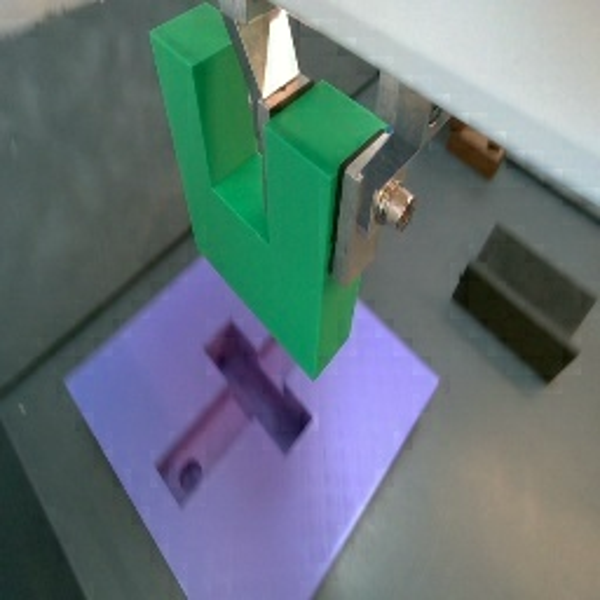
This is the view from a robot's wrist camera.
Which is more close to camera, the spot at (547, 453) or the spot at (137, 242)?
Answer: The spot at (547, 453)
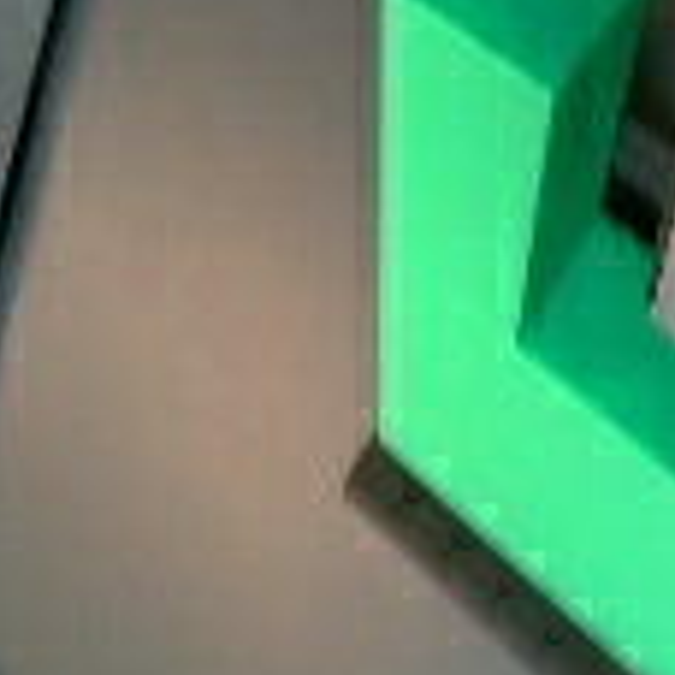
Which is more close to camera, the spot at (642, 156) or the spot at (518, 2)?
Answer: The spot at (518, 2)
